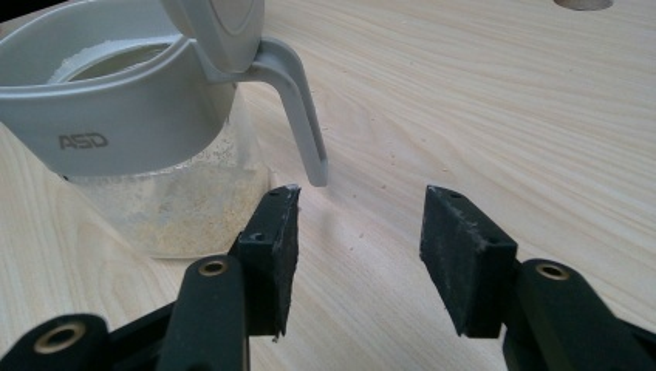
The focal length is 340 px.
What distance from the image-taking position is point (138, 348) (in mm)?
60

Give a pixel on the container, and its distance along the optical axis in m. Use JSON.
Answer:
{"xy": [146, 139], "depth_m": 0.113}

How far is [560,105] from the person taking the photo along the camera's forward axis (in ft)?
0.745

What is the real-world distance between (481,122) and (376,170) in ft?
0.270

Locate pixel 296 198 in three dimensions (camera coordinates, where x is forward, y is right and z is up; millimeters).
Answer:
(95, -9, -4)

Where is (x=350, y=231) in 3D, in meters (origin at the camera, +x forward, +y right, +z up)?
(0.179, 0.012, -0.024)

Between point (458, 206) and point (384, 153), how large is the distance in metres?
0.130

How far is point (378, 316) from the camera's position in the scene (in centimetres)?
14.9

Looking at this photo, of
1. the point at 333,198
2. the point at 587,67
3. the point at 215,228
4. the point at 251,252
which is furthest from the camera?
the point at 587,67

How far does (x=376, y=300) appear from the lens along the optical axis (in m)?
0.153

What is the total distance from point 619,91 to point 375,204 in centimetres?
19.5

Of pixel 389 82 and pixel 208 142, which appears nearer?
pixel 208 142

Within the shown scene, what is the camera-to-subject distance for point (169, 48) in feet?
0.342

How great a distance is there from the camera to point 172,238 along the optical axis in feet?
0.534

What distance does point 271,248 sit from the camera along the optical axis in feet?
0.224

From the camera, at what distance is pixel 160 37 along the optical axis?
0.507ft

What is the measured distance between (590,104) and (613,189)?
0.077 metres

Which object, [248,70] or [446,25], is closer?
[248,70]
